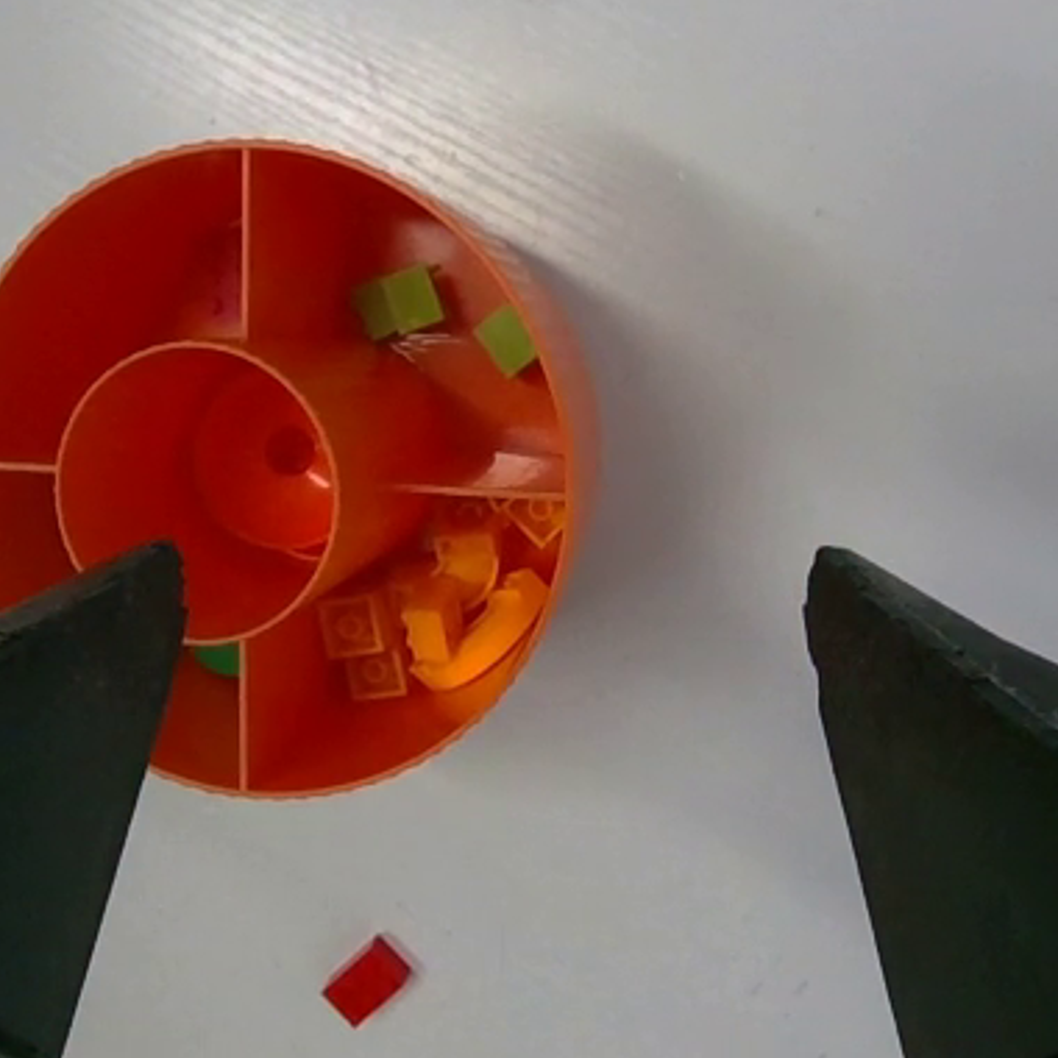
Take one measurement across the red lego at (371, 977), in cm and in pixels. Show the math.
Actual size ≈ 2.8 cm
Edges: (338, 1011), (401, 948)
Size in the image = √((401 - 338)² + (1011 - 948)²) = 89 px
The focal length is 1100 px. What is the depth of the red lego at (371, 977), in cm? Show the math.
Distance = focal length · actual size / size in the image = 1100 · 2.8 / 89 = 34.6 cm
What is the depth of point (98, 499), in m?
0.236
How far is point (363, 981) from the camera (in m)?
0.346
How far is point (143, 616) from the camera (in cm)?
13.5
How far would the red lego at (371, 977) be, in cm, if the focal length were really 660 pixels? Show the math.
Distance = focal length · actual size / size in the image = 660 · 2.8 / 89 = 20.8 cm
